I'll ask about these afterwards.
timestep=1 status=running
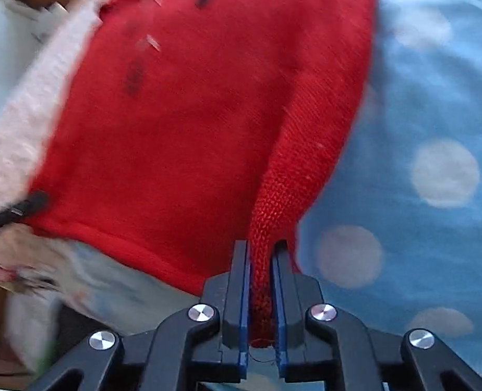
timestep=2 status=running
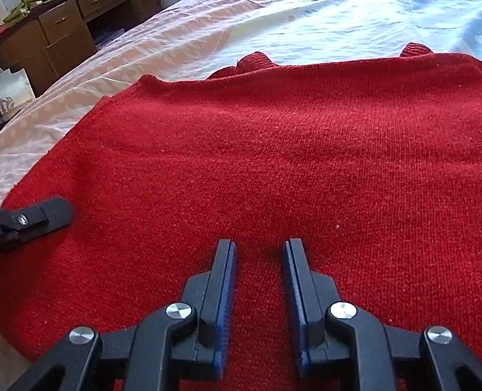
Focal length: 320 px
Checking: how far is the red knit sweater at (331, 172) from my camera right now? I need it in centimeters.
14.2 centimeters
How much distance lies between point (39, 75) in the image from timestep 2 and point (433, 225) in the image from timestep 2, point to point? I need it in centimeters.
186.0 centimeters
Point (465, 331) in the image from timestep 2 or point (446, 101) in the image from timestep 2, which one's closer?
Point (465, 331) in the image from timestep 2
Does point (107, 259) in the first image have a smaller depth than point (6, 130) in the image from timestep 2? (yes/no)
Yes
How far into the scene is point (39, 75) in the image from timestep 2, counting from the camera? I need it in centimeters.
140.4 centimeters
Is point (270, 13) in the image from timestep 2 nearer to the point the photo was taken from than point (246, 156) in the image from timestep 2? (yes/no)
No
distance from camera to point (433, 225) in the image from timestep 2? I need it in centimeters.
10.7 centimeters
